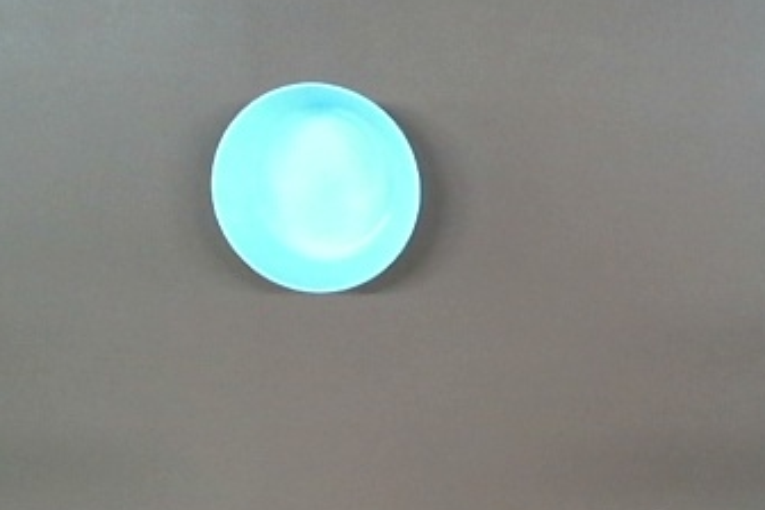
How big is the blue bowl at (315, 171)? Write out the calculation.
Real size ≈ 12.2 cm
Edges: (316, 83), (316, 292)
Size in the image = 292 − 83 = 209 px
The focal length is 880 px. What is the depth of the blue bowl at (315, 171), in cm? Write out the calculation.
Depth = focal length × real size ÷ size in the image = 880 × 12.2 ÷ 209 = 51.4 cm
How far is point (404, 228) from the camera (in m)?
0.523
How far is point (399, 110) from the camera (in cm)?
54.1
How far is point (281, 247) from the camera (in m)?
0.545
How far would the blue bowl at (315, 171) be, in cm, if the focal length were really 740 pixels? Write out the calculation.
Depth = focal length × real size ÷ size in the image = 740 × 12.2 ÷ 209 = 43.2 cm
